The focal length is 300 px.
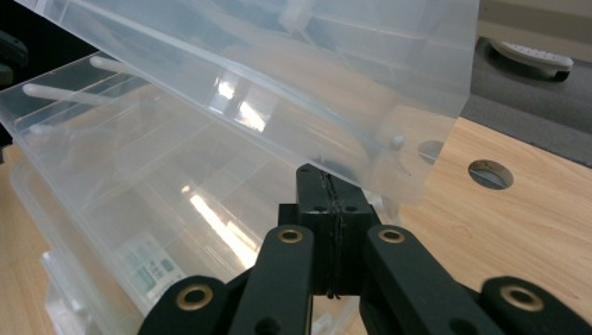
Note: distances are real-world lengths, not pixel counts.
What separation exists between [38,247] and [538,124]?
1692 mm

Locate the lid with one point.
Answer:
(279, 84)

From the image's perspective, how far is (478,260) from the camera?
0.978ft

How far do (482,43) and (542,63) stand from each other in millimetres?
408

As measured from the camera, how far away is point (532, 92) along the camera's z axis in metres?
1.47

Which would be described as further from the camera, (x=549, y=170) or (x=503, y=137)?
(x=503, y=137)

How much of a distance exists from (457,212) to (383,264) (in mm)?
319

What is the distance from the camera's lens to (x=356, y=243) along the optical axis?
8.2 centimetres

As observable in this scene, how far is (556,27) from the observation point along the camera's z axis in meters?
1.05

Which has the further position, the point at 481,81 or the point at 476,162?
the point at 481,81

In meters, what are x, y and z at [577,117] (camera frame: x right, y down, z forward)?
(1.241, -0.217, 1.326)

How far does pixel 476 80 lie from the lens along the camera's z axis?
158.0 centimetres

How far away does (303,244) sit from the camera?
70 mm

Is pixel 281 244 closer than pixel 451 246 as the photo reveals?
Yes

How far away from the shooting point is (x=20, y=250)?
0.34 m

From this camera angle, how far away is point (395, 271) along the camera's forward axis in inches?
2.38

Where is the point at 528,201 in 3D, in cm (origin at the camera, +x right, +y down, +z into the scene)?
(26.5, 3.9, 34.2)

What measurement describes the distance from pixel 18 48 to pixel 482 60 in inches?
79.07
